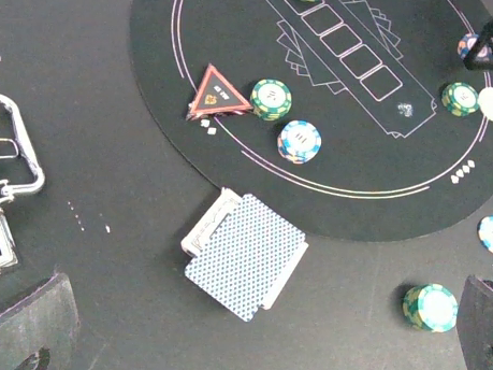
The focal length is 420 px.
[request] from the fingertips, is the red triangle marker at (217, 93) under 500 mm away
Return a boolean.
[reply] true
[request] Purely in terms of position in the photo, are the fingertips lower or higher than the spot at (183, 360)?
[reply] higher
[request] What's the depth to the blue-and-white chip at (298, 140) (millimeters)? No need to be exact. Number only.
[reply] 415
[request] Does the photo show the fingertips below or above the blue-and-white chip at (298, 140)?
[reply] below
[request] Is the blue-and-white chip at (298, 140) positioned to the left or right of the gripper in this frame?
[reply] right
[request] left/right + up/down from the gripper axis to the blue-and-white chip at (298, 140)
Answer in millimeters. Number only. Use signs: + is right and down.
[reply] [28, 92]
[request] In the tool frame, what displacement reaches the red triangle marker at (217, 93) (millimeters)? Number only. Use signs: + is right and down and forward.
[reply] [-53, 54, 341]
